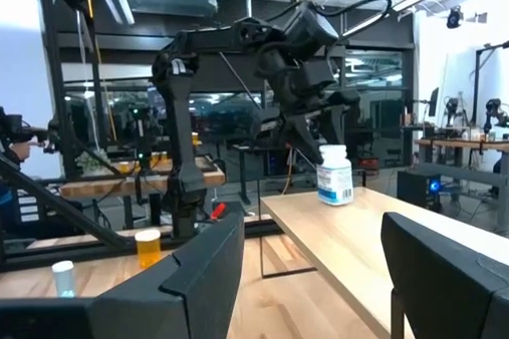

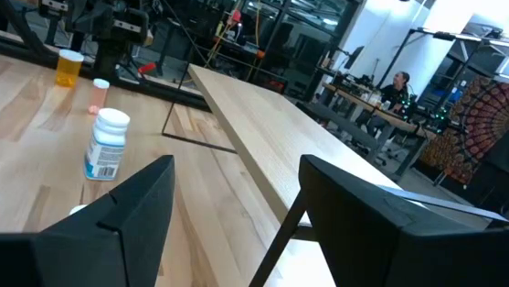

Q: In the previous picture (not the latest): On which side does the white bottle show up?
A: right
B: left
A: A
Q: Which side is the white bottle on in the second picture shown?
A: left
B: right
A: A
